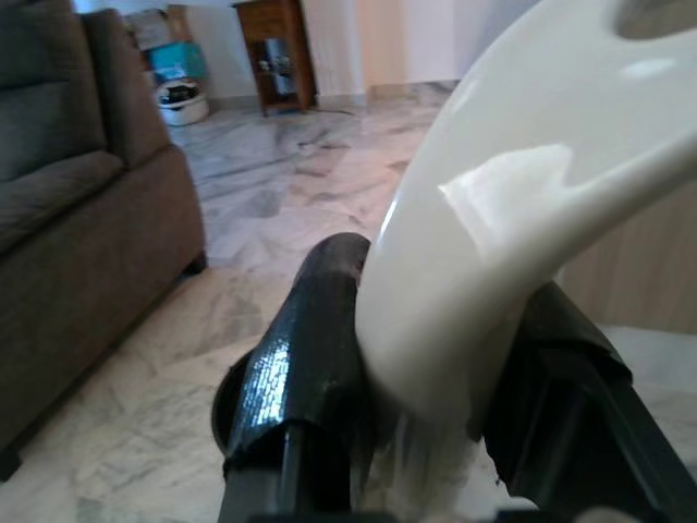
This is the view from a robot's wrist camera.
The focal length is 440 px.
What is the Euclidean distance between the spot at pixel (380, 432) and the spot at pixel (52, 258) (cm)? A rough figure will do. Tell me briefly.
Looks like 113 cm.
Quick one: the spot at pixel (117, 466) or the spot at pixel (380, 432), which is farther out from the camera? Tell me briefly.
Farther: the spot at pixel (117, 466)
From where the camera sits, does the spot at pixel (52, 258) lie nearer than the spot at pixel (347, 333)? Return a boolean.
false
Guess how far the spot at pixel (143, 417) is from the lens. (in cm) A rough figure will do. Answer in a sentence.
The camera is 109 cm from the spot at pixel (143, 417).
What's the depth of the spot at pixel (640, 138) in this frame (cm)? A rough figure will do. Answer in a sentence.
The spot at pixel (640, 138) sits about 6 cm away.
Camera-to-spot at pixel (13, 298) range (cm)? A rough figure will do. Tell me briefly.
About 91 cm from the camera.
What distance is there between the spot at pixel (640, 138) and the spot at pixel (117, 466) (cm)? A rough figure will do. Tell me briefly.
Around 120 cm.
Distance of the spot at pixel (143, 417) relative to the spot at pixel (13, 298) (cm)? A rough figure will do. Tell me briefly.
~40 cm
